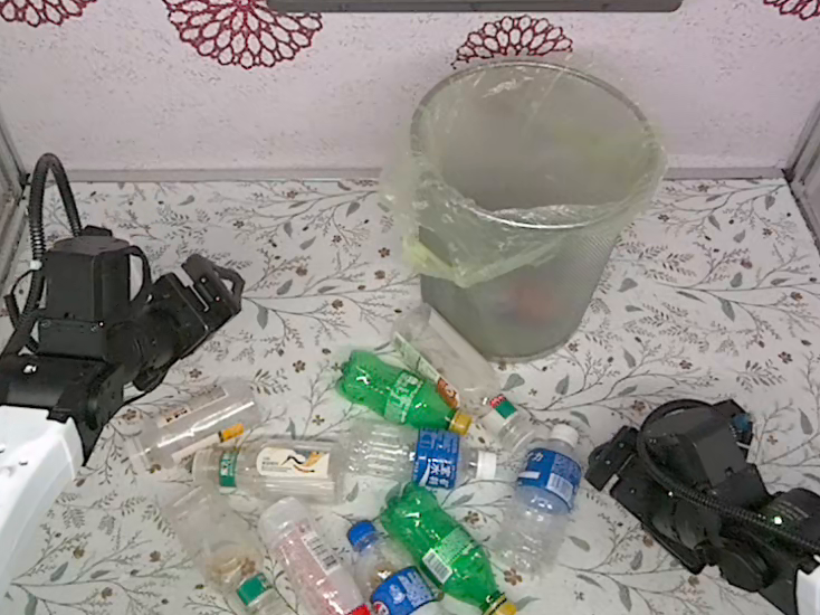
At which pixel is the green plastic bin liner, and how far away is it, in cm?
(473, 198), 82.0 cm
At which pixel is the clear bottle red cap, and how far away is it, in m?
(313, 552), 0.827 m
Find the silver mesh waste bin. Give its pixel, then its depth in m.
(524, 204), 0.812 m
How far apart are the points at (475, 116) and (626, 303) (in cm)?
33.5
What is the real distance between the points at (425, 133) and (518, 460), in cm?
38.2
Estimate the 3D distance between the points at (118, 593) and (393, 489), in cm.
30.6
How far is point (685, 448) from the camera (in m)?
0.660
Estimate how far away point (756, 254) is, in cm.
115.4
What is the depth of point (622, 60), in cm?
113.9
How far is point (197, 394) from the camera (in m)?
1.007
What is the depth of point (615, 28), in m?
1.103
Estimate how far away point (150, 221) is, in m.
1.186
